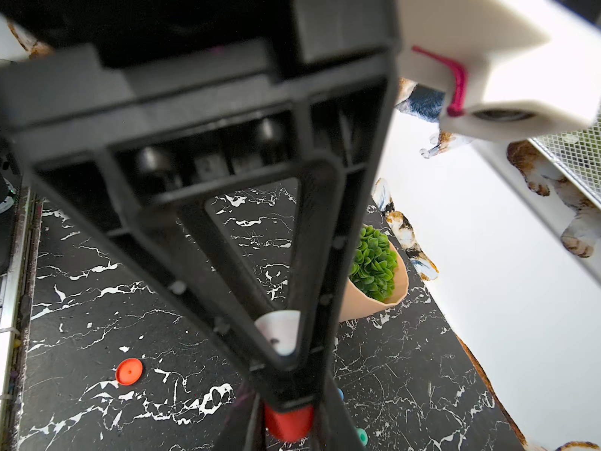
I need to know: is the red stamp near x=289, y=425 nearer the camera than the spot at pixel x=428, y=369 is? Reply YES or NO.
YES
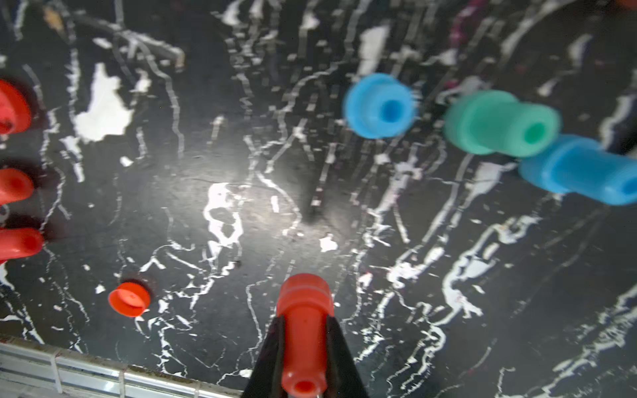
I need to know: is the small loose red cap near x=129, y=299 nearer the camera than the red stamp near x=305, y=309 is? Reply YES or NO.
NO
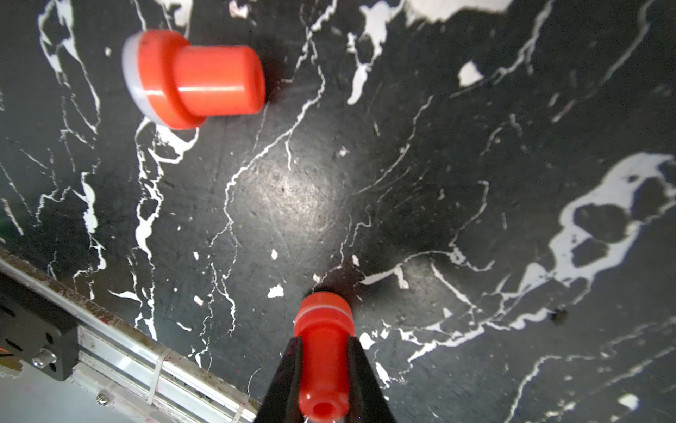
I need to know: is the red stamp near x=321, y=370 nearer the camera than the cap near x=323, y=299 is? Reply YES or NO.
YES
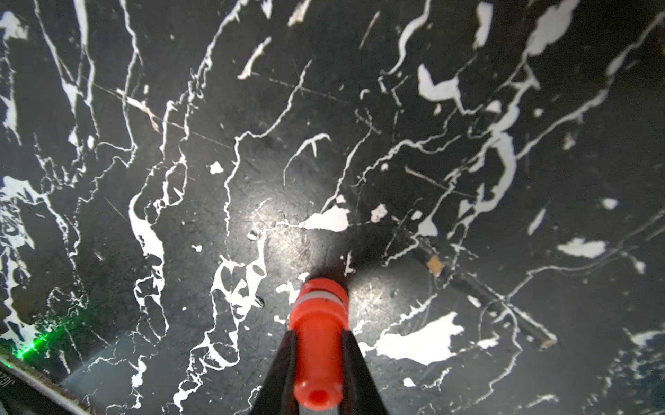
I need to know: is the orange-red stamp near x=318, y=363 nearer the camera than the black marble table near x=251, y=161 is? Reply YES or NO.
YES
